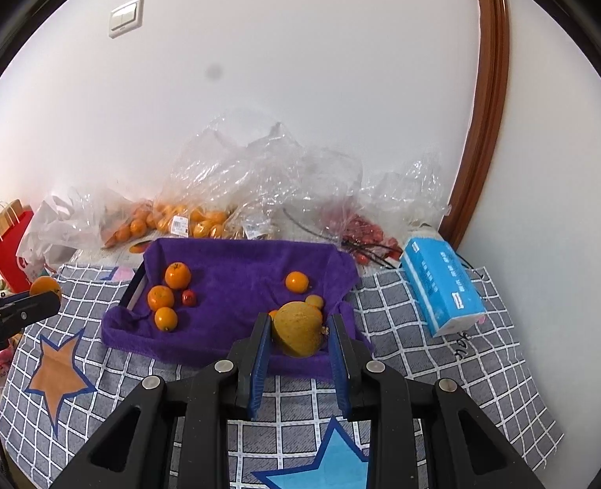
Please report the distance between the lens and pixel column 430, row 303. [millimeters] Leave out the unit.
305
Say the depth of pixel column 306, row 447. [millimeters] Leave out the unit.
189
Check whether pixel column 487, row 277 lies at a greater depth than pixel column 155, row 203. Yes or no?
no
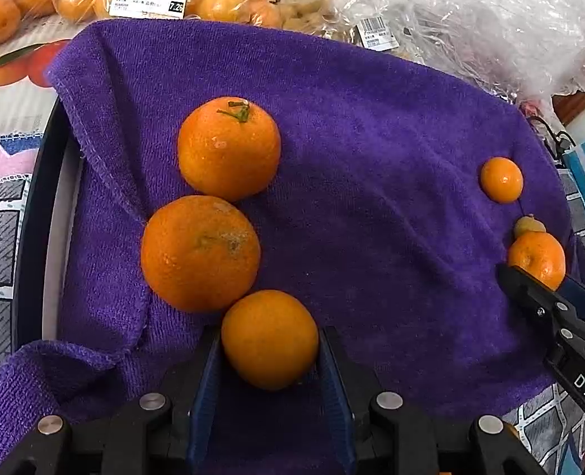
Please report the distance between the lens and pixel column 35, row 68. [millimeters] Leave out the unit.
149
Say the depth of pixel column 357, row 230. [millimeters] Leave out the unit.
162
Check whether pixel column 158, row 160 lies at a greater depth than pixel column 461, row 237. Yes or no?
no
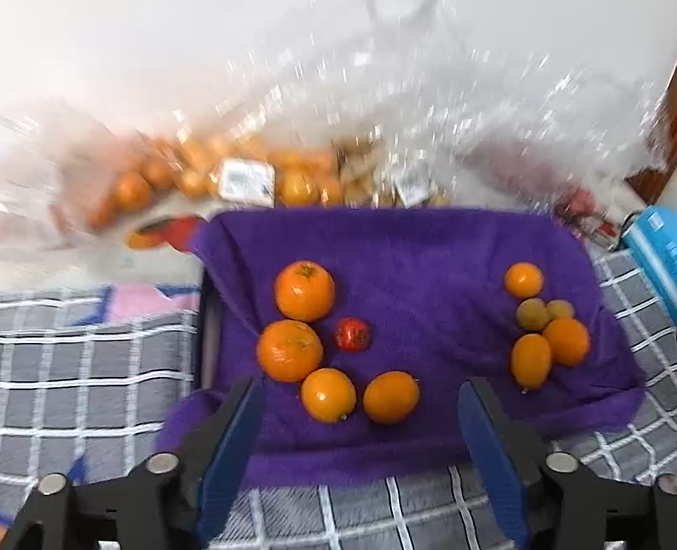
Please report the distance between the lens and pixel column 232, row 487. [millimeters] Leave out the unit.
81
Say the depth of pixel column 137, row 10. [millimeters] Leave out the unit.
302
Check whether pixel column 319, row 130 lies at a greater depth than pixel column 241, row 394. Yes or no?
yes
